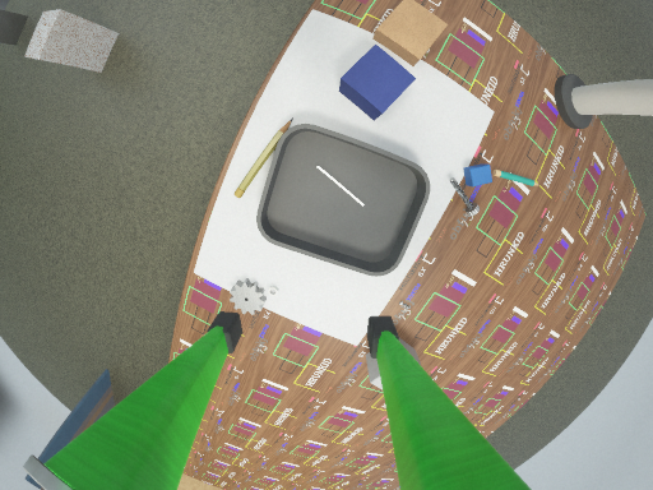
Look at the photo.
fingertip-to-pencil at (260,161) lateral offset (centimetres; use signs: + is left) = +6.7
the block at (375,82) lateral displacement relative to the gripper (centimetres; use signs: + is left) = -5.6
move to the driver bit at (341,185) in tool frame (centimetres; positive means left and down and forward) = [-2.5, -4.1, +21.2]
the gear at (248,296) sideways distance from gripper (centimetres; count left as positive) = +9.7
